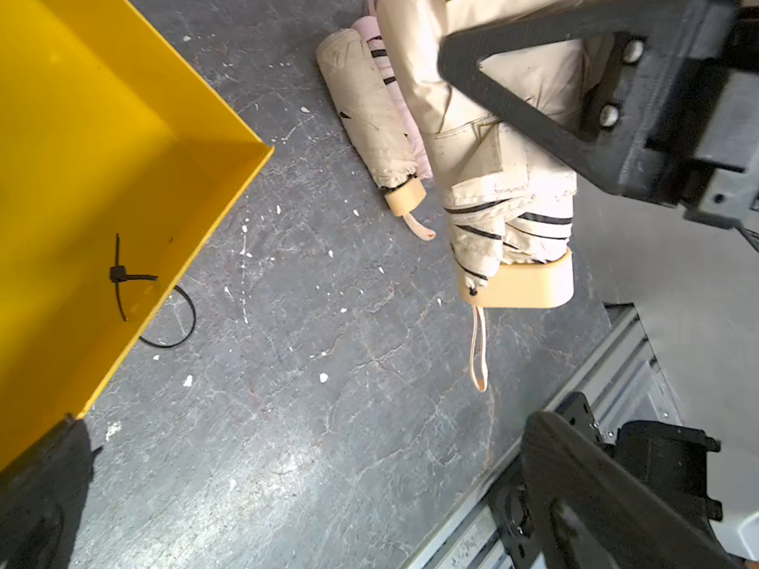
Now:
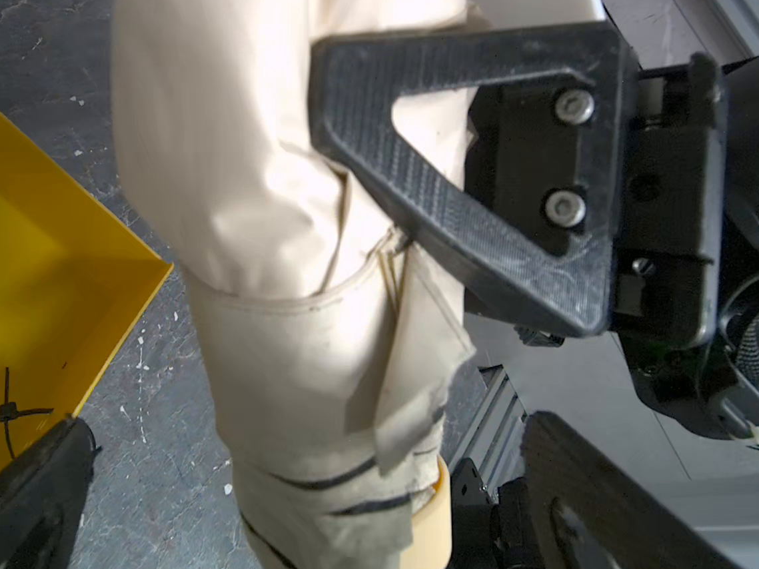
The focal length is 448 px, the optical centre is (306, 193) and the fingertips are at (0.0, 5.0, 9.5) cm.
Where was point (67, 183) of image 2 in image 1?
[176, 63]
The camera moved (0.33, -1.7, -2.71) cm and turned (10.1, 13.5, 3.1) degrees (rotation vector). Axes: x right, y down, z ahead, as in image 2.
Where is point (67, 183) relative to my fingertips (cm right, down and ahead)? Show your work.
Match in image 1: (176, 63)
Lens distortion: small, but non-square pixels can throw off triangulation
Depth by eye: about 24.2 cm
Right of the camera = (x - centre x) * depth / focal length = (67 - 306) * 24.2 / 448 = -12.9 cm
Down from the camera = (y - centre y) * depth / focal length = (183 - 193) * 24.2 / 448 = -0.5 cm
Offset = (right, down, depth) - fingertips = (-12.9, -0.5, 24.2) - (0.0, 5.0, 9.5) = (-12.9, -5.5, 14.7) cm
Is that point where the fingertips would close? no
